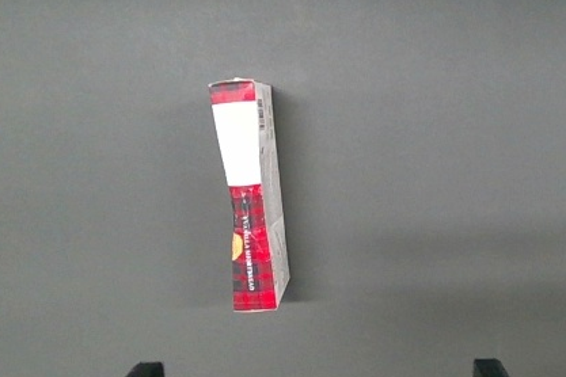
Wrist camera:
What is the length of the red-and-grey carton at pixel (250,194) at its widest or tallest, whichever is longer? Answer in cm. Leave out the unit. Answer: 21
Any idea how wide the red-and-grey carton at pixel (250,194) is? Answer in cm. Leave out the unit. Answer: 5
